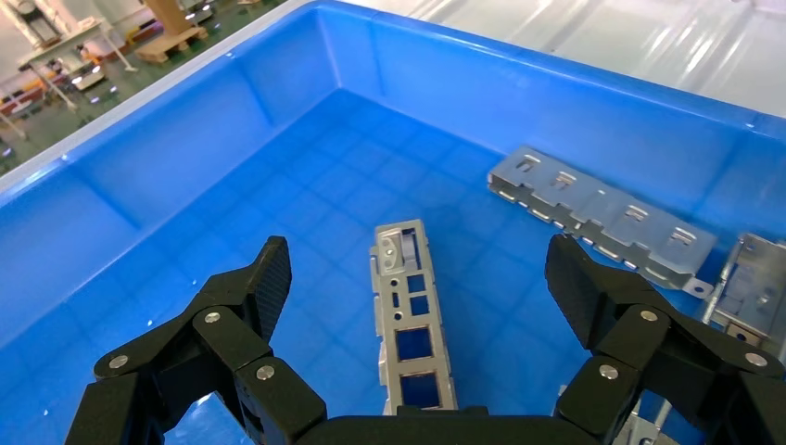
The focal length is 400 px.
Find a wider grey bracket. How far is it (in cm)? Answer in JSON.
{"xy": [602, 211], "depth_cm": 21.2}
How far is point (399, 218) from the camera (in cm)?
25.0
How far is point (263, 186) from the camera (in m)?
0.28
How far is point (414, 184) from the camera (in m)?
0.26
